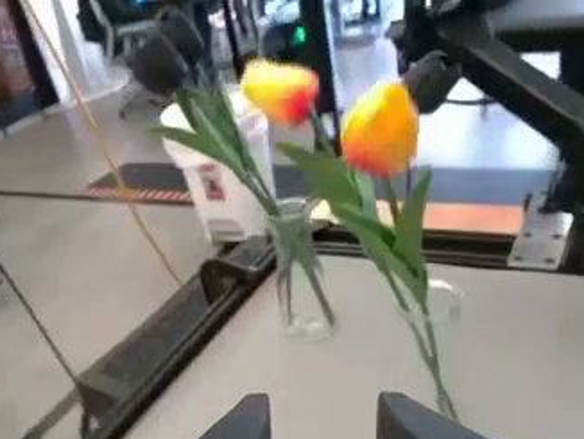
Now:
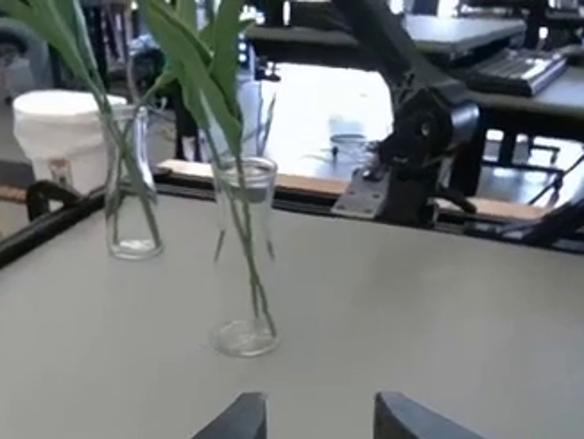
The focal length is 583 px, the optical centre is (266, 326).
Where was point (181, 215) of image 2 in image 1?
[349, 284]
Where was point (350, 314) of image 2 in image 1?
[544, 407]
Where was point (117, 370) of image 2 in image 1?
out of view
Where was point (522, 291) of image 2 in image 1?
out of view
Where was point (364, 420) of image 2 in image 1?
out of view
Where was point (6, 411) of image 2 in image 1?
out of view
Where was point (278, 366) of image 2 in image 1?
out of view
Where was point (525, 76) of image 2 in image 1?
out of view
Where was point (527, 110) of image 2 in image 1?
out of view
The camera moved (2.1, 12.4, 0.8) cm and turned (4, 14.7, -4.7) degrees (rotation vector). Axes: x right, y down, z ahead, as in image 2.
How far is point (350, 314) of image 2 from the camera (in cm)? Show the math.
Same point in image 1: (544, 407)
Lens distortion: small
Corrected for the turn = (544, 407) rotated by (-4, -14.7, 4.7) degrees = (371, 456)
Parallax in y = 456 − 314 = 142 px
Pixels from centre = 456 − 326 = 130 px
Depth = (focal length × move down − pixels from centre × move ahead) ÷ parallax = (583 × 12.4 − 130 × 0.8) ÷ 142 = (7229.2 − 104) ÷ 142 = 7125.2 ÷ 142 = 50.2 cm
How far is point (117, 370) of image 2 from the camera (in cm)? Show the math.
Same point in image 1: out of view, so can't triangulate
Depth ≈ 43.3 cm
